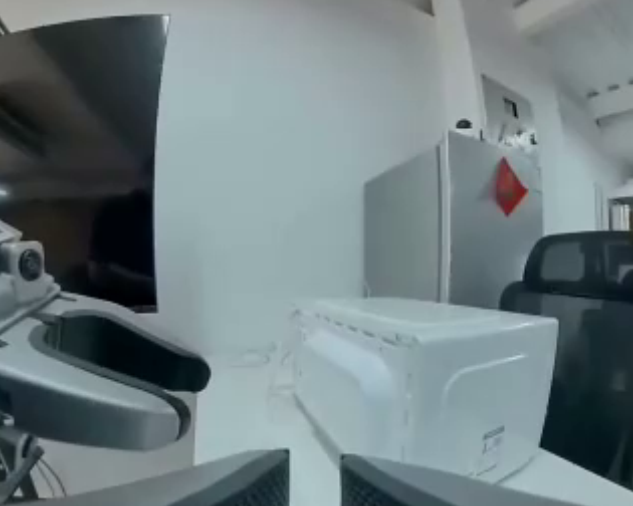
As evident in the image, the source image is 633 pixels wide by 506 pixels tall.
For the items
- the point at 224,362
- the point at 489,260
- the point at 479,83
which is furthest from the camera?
the point at 479,83

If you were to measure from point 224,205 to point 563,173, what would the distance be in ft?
6.843

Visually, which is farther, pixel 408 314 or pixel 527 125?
pixel 527 125

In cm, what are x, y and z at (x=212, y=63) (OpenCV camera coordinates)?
(-45.0, -84.1, 122.4)

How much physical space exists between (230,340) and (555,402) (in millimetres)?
1158

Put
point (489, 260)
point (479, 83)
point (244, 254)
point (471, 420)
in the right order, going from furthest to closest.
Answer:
1. point (479, 83)
2. point (244, 254)
3. point (489, 260)
4. point (471, 420)

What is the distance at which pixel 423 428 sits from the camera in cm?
28.3

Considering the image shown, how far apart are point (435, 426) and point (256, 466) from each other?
28.4cm

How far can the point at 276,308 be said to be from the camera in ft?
4.101

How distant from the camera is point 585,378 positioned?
1.928 feet

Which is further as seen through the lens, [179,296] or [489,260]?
[179,296]

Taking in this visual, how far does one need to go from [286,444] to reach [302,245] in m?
0.892

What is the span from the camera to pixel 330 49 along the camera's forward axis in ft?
4.619

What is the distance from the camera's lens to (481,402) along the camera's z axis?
311 millimetres

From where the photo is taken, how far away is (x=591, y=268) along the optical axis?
644mm

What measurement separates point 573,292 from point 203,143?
1.381 m

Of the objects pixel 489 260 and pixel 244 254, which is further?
pixel 244 254

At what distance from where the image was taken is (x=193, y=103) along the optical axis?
3.913ft

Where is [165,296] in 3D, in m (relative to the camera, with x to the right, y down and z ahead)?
(-0.590, 0.155, 1.109)

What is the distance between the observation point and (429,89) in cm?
158.3

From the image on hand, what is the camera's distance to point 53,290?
155 millimetres

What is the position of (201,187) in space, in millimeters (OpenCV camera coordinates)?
(-455, -269, 1187)

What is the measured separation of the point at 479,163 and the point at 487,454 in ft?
2.817
